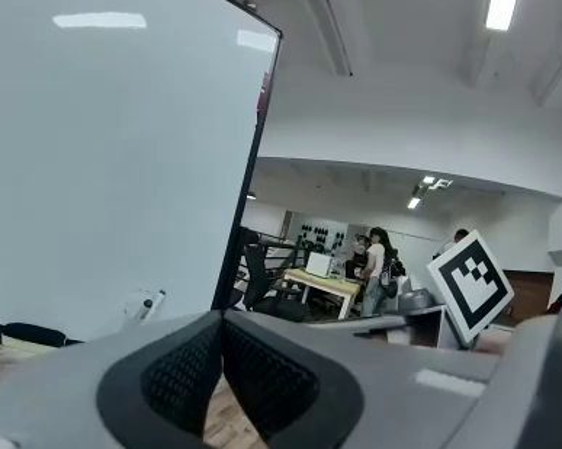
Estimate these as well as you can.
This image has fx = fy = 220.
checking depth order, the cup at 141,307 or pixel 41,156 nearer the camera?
pixel 41,156
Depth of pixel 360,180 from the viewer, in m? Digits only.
4.315
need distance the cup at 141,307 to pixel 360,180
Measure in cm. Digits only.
447.5
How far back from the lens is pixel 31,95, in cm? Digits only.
17.8
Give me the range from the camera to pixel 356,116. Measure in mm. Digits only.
2622
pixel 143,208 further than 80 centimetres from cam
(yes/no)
No
